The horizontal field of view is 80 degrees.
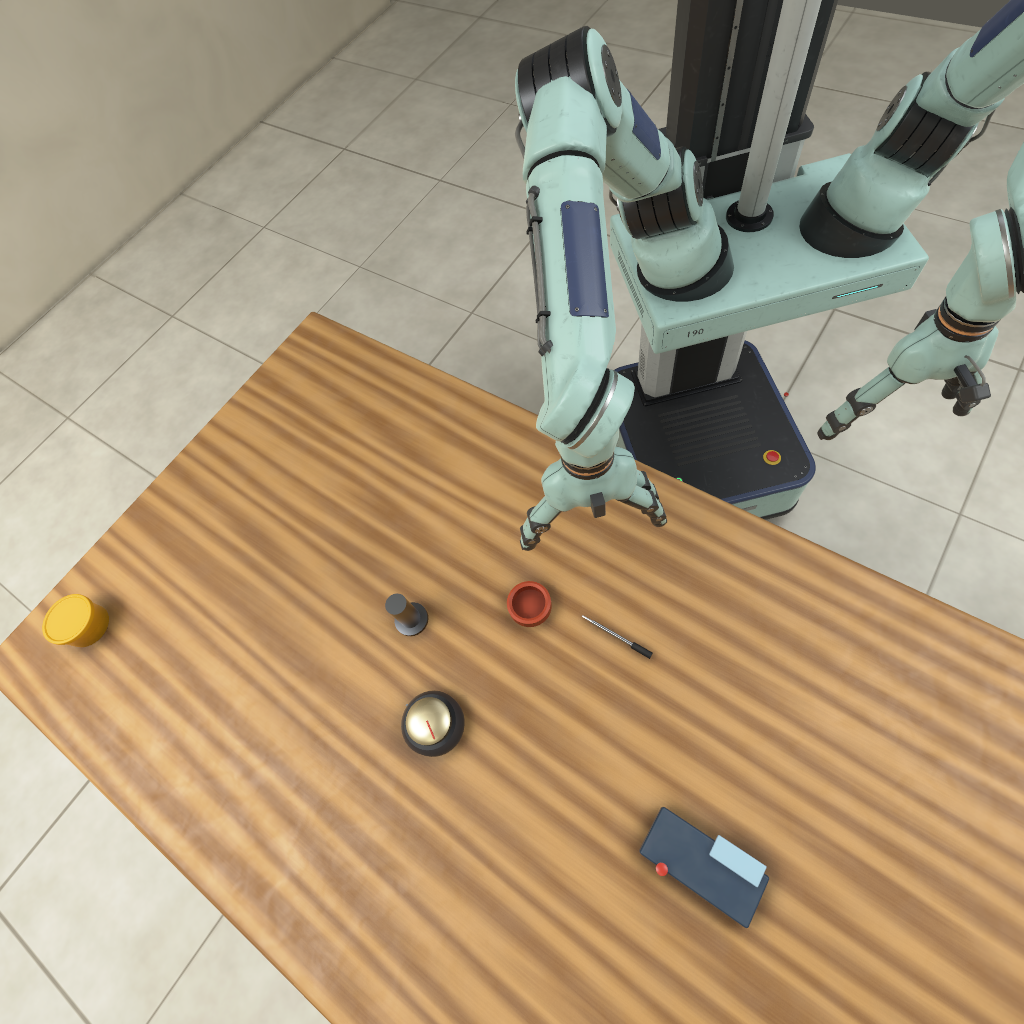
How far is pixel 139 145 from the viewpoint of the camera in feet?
9.31

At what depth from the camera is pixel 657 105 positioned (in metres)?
2.87

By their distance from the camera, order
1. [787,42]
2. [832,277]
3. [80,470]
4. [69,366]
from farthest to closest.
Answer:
1. [69,366]
2. [80,470]
3. [832,277]
4. [787,42]

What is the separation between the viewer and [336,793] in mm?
970

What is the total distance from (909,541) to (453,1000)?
5.611 feet

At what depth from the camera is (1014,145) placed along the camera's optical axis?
2451 millimetres

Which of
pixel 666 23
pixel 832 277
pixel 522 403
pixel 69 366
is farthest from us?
pixel 666 23

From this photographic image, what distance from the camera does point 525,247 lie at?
2578 mm

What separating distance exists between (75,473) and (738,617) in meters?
2.51

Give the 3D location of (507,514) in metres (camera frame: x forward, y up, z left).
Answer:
(1.145, -0.005, 0.008)

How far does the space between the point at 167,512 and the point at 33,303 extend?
2.31m

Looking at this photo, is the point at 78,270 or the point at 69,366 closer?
the point at 69,366

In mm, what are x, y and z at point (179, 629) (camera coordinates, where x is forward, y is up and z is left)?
(1134, -219, 621)

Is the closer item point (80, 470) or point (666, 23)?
point (80, 470)

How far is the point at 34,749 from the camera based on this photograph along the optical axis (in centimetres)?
191.0

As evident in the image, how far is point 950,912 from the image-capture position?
802mm

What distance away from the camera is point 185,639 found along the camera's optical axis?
1.12m

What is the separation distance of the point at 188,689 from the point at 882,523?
1.90 metres

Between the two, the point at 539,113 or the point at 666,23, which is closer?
the point at 539,113

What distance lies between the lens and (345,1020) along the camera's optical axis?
0.84m

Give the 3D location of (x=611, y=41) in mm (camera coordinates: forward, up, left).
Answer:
(3144, 2436, -515)

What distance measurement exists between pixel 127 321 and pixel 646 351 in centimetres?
236.7

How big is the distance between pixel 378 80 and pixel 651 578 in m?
3.45
